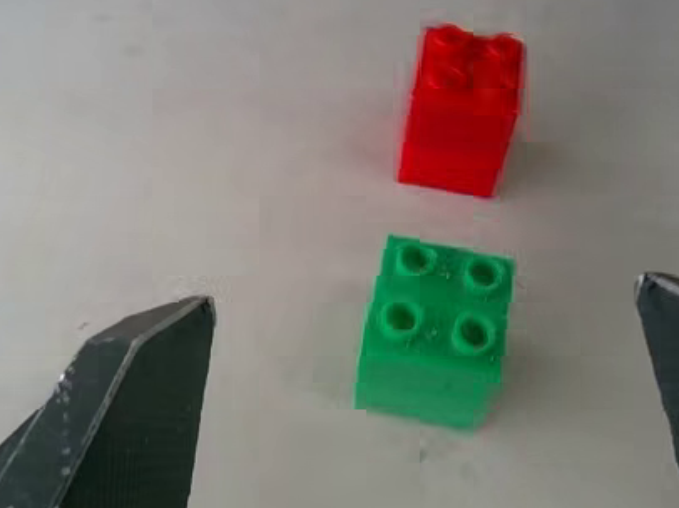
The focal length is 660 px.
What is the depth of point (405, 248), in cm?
14.8
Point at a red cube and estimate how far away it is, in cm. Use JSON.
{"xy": [469, 82], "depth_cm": 17.4}
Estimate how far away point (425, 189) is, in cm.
19.6
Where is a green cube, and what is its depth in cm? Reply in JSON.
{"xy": [435, 330], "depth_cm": 14.1}
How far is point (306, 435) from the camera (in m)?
0.155
